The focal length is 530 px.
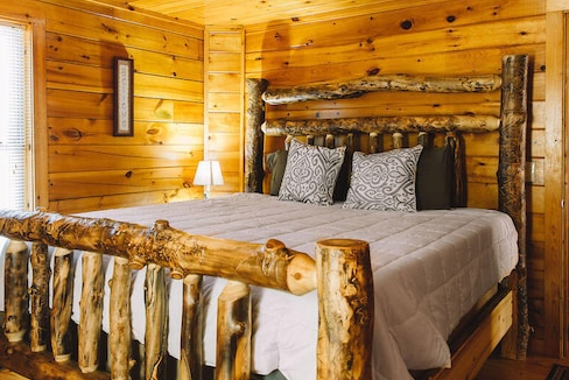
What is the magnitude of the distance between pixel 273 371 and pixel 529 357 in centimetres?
223

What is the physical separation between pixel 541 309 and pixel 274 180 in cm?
185

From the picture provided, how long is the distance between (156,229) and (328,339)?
65 centimetres

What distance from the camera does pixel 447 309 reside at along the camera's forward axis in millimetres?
1911

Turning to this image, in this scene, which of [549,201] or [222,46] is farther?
[222,46]

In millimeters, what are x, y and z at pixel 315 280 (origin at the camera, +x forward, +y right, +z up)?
(1240, 72, -212)

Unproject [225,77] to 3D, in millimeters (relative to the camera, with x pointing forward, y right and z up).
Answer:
(4294, -476, 908)

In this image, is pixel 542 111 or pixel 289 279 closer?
pixel 289 279

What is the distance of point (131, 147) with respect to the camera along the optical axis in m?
3.75

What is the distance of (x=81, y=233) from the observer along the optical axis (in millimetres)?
1761

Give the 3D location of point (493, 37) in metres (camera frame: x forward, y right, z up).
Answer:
(3.22, 1.25, 0.91)

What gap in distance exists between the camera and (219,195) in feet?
14.2

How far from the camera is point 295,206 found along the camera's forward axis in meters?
3.12

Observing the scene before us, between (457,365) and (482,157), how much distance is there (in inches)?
65.4

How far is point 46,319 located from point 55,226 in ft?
1.33

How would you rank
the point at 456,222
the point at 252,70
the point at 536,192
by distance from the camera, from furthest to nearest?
the point at 252,70, the point at 536,192, the point at 456,222

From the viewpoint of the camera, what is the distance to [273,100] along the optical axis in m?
4.00

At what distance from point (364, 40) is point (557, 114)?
136 centimetres

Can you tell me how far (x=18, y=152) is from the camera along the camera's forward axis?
310 centimetres

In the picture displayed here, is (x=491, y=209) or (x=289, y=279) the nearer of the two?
(x=289, y=279)

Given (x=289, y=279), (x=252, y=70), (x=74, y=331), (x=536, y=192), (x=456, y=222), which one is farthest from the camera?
(x=252, y=70)

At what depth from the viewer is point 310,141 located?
383 centimetres

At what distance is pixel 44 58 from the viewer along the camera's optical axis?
10.4ft
